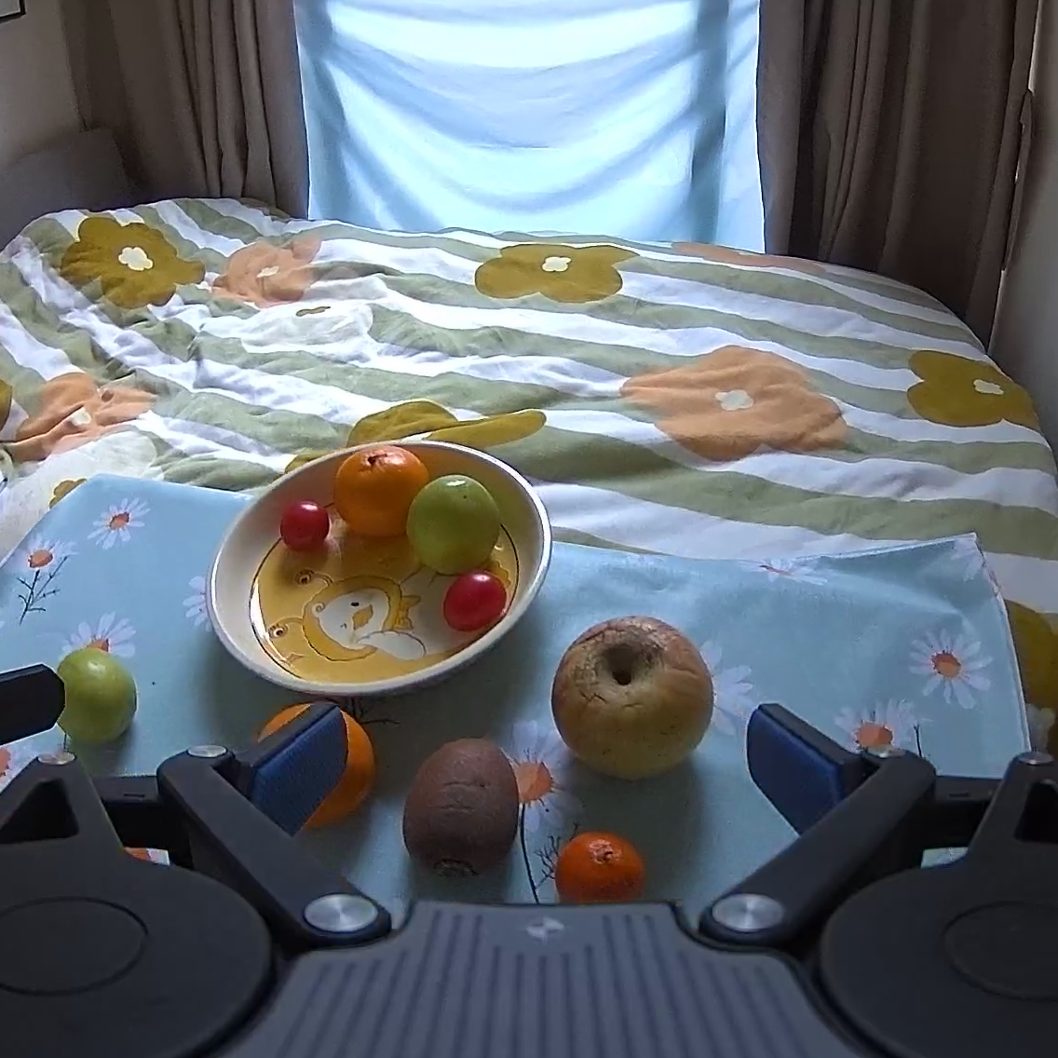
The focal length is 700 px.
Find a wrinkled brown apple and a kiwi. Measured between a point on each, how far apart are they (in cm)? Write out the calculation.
Wrinkled brown apple: at (634, 691), depth ≈ 28.2 cm
Kiwi: at (464, 796), depth ≈ 27.4 cm
Offset in the image plane ≈ 8.3 cm
Depth offset = 28.2 − 27.4 = 0.8 cm
Distance = √(offset in the image plane² + depth offset²) = √(8.3² + 0.8²) = 8.3 cm
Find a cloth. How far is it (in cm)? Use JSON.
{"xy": [914, 65], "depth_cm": 94.4}
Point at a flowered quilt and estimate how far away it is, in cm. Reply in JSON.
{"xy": [712, 401], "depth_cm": 85.1}
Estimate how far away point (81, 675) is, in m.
0.30
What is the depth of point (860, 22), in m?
0.93
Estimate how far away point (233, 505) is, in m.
0.47
